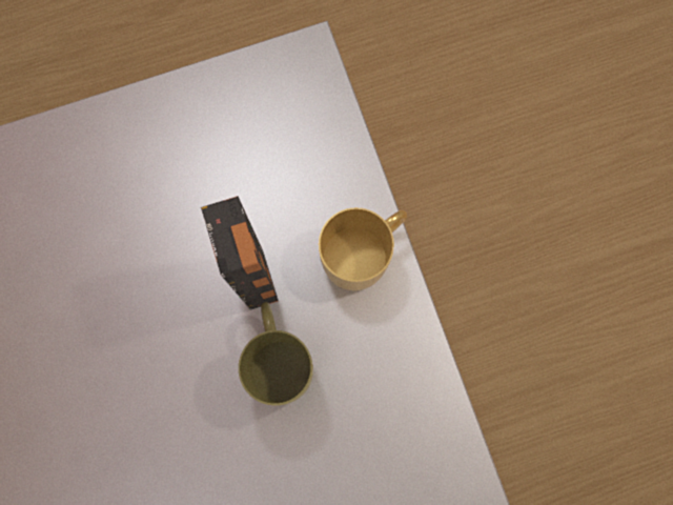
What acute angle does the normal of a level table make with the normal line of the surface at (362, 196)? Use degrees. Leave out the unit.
0

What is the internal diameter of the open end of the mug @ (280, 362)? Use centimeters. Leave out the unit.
7.4

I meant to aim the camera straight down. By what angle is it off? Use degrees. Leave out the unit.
11

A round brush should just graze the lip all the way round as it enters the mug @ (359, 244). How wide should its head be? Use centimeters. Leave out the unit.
7.9

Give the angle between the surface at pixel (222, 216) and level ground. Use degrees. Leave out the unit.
0

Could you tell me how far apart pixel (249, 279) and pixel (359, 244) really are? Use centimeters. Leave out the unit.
22.6

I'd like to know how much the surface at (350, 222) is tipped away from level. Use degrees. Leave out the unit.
87

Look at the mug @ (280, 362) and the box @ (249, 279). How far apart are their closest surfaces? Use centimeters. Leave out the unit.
0.5

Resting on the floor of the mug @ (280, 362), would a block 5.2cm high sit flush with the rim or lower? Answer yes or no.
yes

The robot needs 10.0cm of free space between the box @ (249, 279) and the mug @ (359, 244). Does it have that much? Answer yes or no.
no

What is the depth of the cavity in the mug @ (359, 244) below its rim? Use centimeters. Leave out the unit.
8.2

